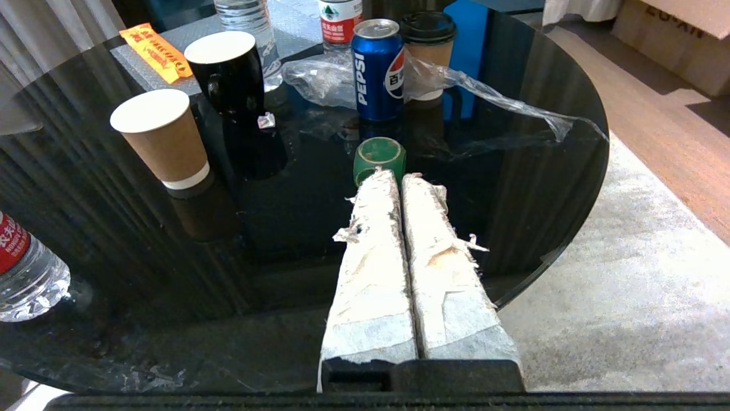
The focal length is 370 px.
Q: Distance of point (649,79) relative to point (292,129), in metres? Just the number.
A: 1.442
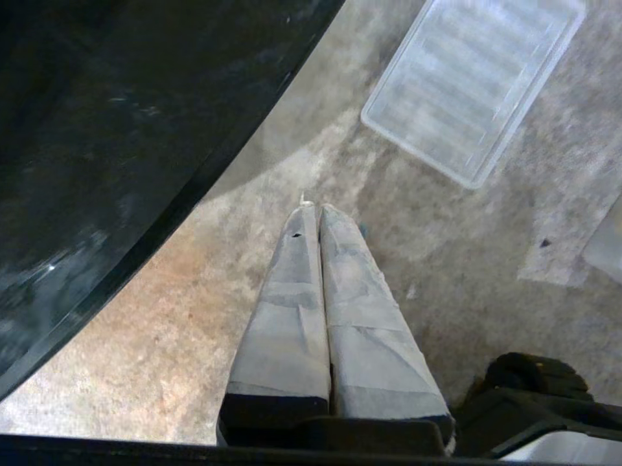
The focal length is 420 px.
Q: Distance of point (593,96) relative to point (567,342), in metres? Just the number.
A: 0.335
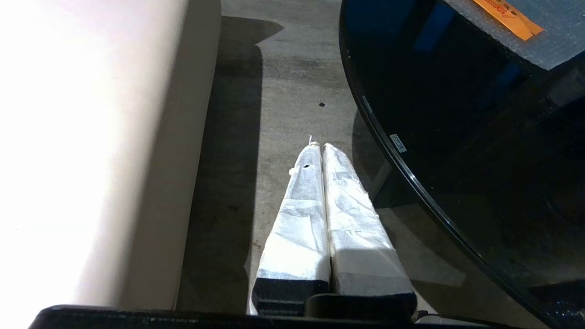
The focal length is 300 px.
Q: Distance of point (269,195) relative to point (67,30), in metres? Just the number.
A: 0.520
